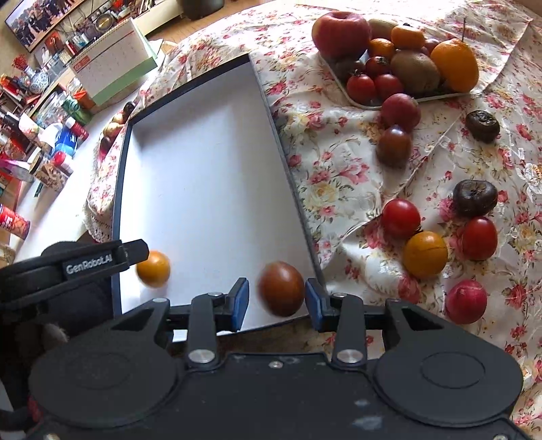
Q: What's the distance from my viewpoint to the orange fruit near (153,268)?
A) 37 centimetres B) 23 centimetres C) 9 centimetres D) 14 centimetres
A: B
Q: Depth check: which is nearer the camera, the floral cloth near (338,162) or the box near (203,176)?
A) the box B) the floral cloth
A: B
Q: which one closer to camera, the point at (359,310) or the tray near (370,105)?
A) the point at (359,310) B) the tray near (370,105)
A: A
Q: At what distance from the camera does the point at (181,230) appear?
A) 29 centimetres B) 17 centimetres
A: A
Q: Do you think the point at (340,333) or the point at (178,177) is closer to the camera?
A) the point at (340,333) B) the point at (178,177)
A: A
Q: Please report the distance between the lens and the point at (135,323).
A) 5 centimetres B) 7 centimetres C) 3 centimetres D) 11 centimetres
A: B
